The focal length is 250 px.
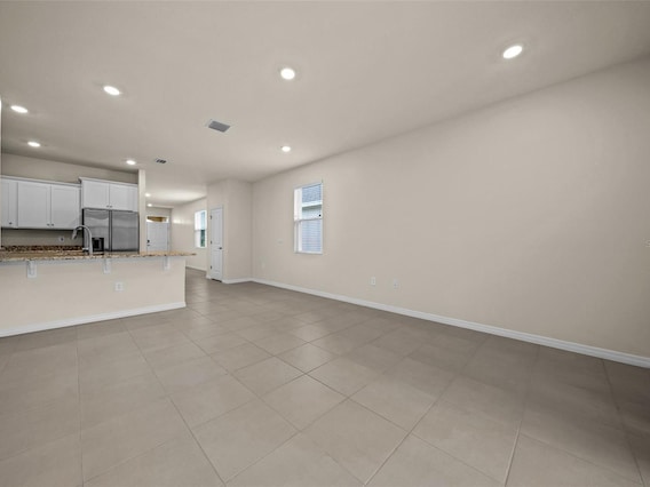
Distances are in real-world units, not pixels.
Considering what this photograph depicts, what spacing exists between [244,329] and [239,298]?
5.88ft

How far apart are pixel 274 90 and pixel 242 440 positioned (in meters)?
3.11

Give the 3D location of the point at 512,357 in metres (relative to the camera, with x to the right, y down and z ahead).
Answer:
(1.81, 1.11, 2.46)

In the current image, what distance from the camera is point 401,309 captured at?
3.86 m

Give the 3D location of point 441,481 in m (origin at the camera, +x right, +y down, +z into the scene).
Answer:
(0.53, 1.09, 1.15)

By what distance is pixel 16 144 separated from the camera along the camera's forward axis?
411cm

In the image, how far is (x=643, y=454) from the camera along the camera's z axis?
4.47ft

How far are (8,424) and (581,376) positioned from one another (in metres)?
4.08

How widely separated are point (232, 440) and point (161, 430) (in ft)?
1.45

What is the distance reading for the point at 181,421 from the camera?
1.51 meters

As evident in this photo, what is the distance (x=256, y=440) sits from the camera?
4.49 feet

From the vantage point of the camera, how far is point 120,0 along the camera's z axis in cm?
172

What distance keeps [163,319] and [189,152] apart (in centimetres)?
303

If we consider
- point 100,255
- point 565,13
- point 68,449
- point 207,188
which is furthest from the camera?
point 207,188

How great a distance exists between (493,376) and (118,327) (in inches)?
164

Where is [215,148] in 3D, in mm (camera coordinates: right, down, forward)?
(-1970, -1706, 4430)

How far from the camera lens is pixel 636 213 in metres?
2.35

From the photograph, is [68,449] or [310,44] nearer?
[68,449]

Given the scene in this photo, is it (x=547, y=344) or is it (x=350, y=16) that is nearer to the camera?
(x=350, y=16)

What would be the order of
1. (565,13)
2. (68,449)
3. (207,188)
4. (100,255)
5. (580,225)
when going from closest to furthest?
(68,449), (565,13), (580,225), (100,255), (207,188)

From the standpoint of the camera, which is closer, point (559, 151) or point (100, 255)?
point (559, 151)

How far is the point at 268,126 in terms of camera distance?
142 inches

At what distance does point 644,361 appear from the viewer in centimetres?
229
